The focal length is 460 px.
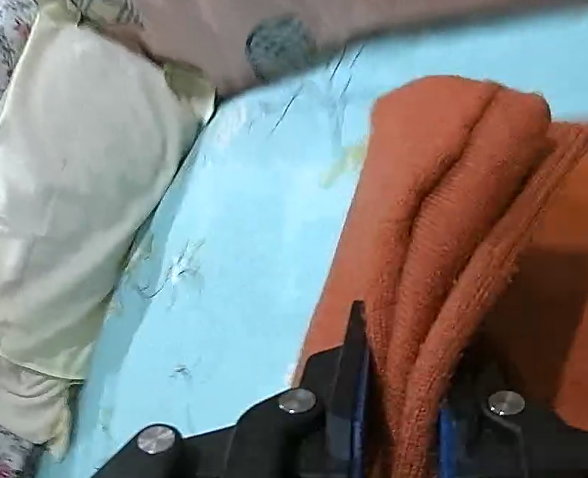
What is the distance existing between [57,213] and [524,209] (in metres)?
0.56

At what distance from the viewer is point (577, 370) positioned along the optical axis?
0.13 meters

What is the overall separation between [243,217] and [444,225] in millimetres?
331

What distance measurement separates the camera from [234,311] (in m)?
0.38

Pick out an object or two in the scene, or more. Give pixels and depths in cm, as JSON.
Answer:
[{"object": "pale yellow pillow", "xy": [51, 196], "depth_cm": 52.5}]

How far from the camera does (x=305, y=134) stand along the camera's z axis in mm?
387

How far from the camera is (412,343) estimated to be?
3.45 inches

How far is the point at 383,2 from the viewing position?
11.90 inches

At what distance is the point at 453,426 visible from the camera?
0.239 ft

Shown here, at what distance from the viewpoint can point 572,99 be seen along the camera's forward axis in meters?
0.20

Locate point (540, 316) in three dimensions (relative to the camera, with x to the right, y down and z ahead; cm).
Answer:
(9.0, 3.1, 15.1)

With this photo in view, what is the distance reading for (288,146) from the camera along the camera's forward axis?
0.40m

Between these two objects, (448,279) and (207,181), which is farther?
(207,181)

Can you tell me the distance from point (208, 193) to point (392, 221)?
415 mm

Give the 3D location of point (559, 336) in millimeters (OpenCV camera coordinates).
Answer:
(93, 37, 142)

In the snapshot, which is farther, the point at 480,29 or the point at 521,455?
the point at 480,29

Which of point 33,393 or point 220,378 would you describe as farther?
point 33,393

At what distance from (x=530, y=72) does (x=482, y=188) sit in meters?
0.18
